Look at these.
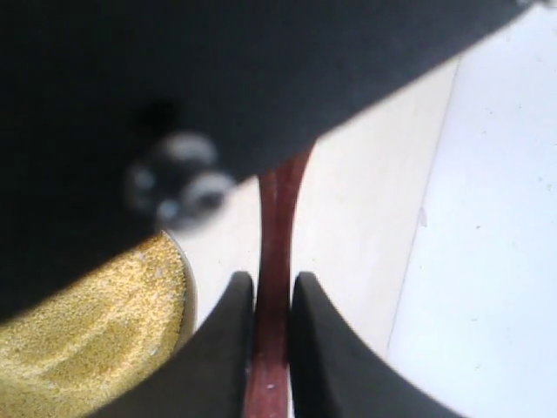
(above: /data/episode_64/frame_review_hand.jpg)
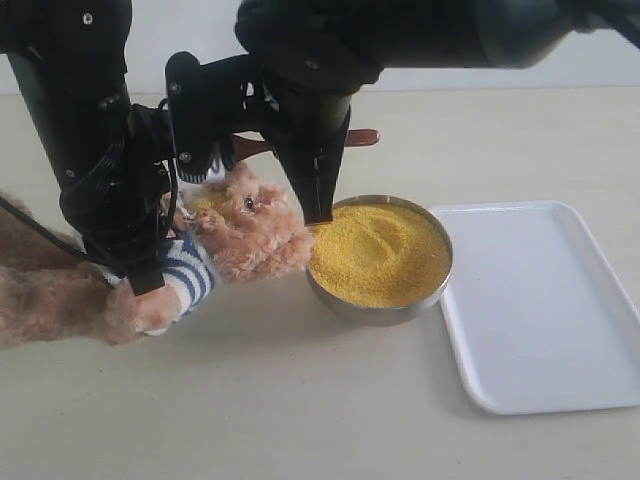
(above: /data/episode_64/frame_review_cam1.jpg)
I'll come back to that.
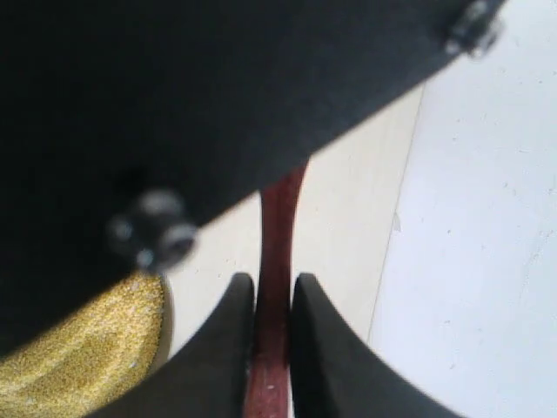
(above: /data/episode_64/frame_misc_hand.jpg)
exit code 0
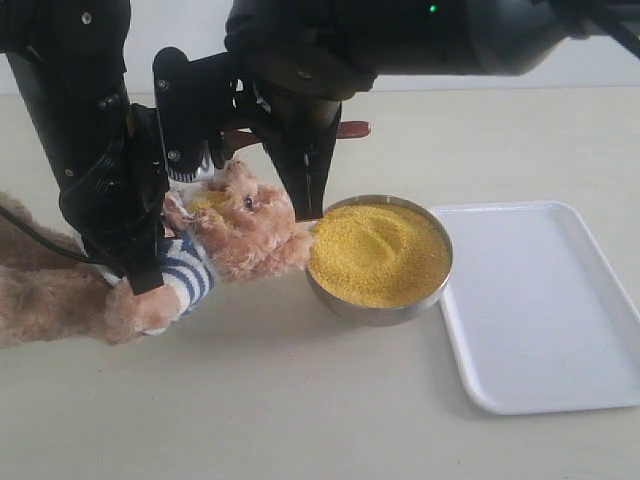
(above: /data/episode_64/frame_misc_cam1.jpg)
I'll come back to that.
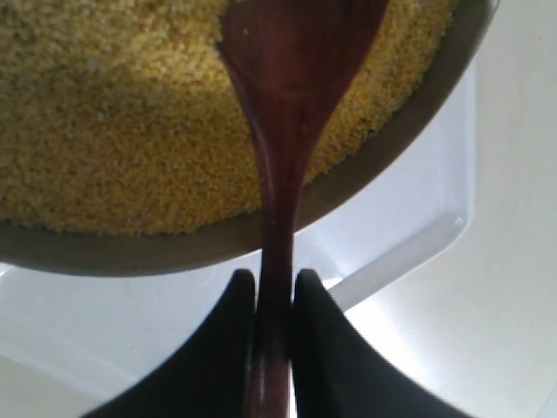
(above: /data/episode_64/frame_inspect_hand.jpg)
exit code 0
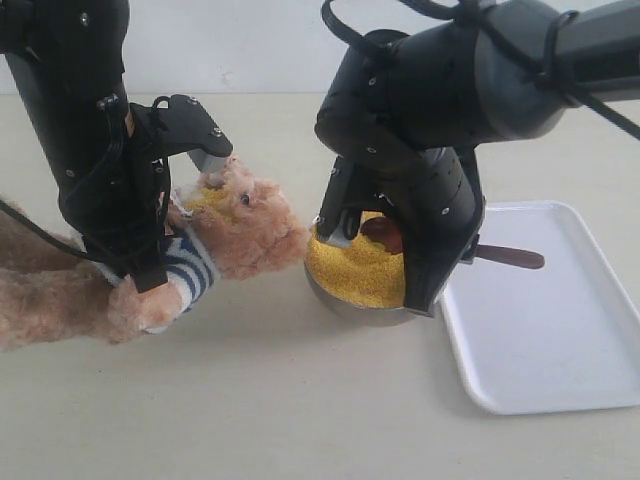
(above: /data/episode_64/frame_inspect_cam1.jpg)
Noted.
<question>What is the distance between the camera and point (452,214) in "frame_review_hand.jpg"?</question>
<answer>Approx. 47.0 cm</answer>
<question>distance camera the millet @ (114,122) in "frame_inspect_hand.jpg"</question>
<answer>Approx. 11.1 cm</answer>
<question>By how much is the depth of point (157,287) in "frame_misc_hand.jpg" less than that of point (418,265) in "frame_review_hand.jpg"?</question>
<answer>27.7 cm</answer>
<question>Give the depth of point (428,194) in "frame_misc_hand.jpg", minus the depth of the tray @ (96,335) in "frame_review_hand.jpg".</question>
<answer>26.2 cm</answer>
